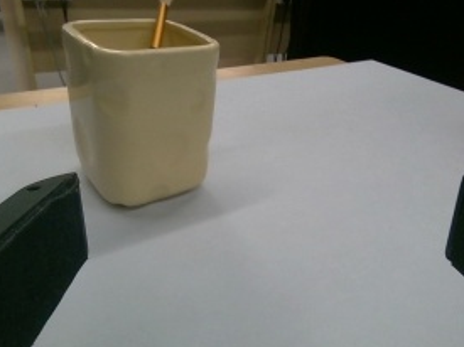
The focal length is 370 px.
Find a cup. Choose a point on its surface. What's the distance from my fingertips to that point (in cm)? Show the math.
Where the fingertips would meet: at (260, 188), depth ≈ 11.2 cm
Cup: at (142, 88), depth ≈ 20.9 cm
Ahead = object depth - fingertip depth = 20.9 - 11.2 = 9.7 cm
Right of the fingertips ≈ -5.9 cm
Down from the fingertips ≈ -5.6 cm
Distance = √(ahead² + right² + down²) = √(9.7² + (-5.9)² + (-5.6)²) = 12.7 cm
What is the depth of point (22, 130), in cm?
34.2
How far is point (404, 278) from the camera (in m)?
0.231
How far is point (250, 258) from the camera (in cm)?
23.3
